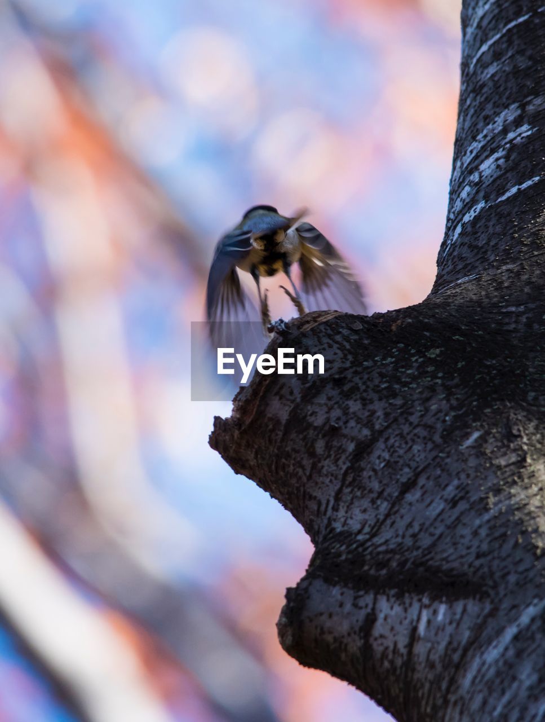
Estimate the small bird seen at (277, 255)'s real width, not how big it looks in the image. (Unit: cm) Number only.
8.5
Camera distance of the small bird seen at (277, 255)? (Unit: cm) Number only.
69.6
